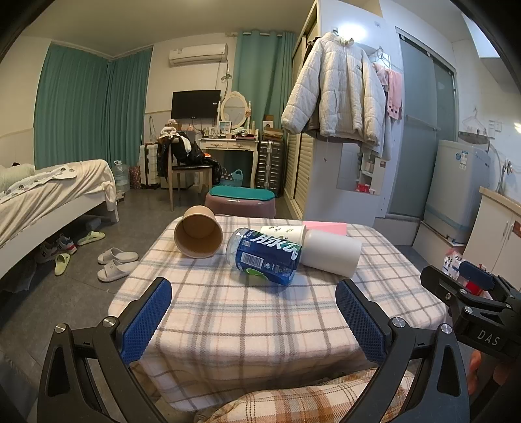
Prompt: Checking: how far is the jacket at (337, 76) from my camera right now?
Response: Roughly 87.8 cm

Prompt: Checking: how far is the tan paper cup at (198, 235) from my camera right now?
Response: Roughly 38.4 cm

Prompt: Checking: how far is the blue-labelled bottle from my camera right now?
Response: Roughly 29.8 cm

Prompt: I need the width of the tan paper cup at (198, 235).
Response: Roughly 8.6 cm

